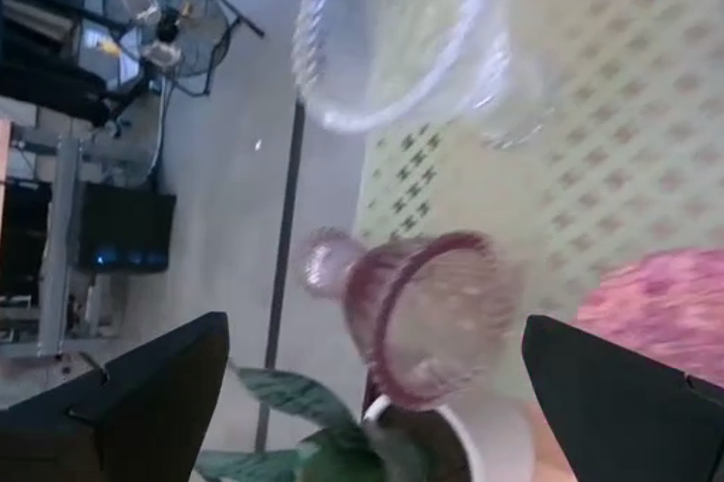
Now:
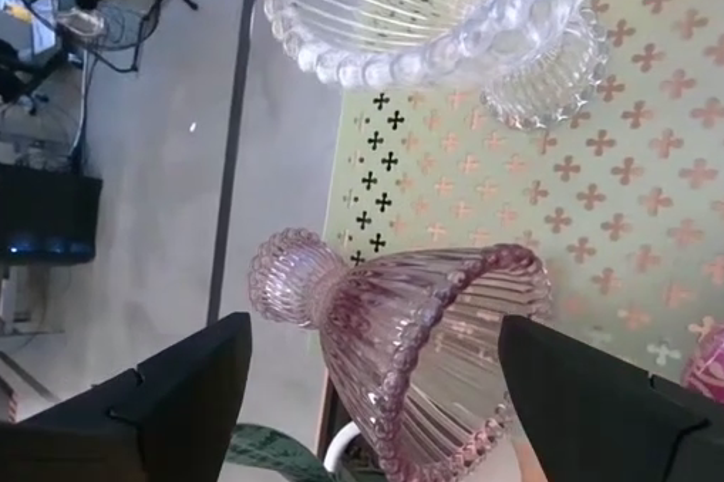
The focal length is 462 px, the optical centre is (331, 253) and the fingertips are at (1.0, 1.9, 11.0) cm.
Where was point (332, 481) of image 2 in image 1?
[357, 424]
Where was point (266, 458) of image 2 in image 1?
[307, 407]
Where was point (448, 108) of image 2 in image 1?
[446, 133]
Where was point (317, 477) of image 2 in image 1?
[344, 419]
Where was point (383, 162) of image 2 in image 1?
[398, 176]
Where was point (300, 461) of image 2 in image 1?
[331, 408]
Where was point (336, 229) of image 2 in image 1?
[364, 227]
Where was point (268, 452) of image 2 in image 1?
[307, 399]
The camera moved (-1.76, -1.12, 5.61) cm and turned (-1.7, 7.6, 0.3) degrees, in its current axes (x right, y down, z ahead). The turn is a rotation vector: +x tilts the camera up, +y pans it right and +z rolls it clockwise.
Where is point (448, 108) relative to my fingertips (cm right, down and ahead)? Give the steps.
Match in image 1: (446, 133)
Lens distortion: small
With the camera's turn undone = (446, 133) rotated by (1.7, -7.6, -0.3) degrees = (383, 121)
Disparity in x = 383 - 448 = -65 px
Pixels from centre = 383 - 331 = 52 px
Depth = (focal length · move right - pixels from centre · move ahead) / disparity = (462 · (-1.76) - 52 · 5.61) / (-65) = (-813.12 - 291.72) / (-65) = -1104.84 / (-65) = 17.0 cm
Right of the camera = (x - centre x) · depth / focal length = (448 - 331) · 17.0 / 462 = 4.3 cm
Down from the camera = (y - centre y) · depth / focal length = (108 - 253) · 17.0 / 462 = -5.3 cm
Offset = (right, down, depth) - fingertips = (4.3, -5.3, 17.0) - (1.0, 1.9, 11.0) = (3.3, -7.2, 6.0) cm
Is that point where the fingertips would close? no
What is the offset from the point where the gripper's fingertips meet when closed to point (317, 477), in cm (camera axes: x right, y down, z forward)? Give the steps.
Match in image 1: (344, 419)
Lens distortion: small
With the camera's turn undone = (344, 419) rotated by (1.7, -7.6, -0.3) degrees = (284, 405)
Disparity in y = 405 - 477 = -72 px
Pixels from centre = 405 - 253 = 152 px
Depth = (focal length · move down - pixels from centre · move ahead) / disparity = (462 · (-1.12) - 152 · 5.61) / (-72) = (-517.44 - 852.72) / (-72) = -1370.16 / (-72) = 19.0 cm
Right of the camera = (x - centre x) · depth / focal length = (317 - 331) · 19.0 / 462 = -0.6 cm
Down from the camera = (y - centre y) · depth / focal length = (477 - 253) · 19.0 / 462 = 9.2 cm
Offset = (right, down, depth) - fingertips = (-0.6, 9.2, 19.0) - (1.0, 1.9, 11.0) = (-1.6, 7.3, 8.0) cm
Is that point where the fingertips would close? no
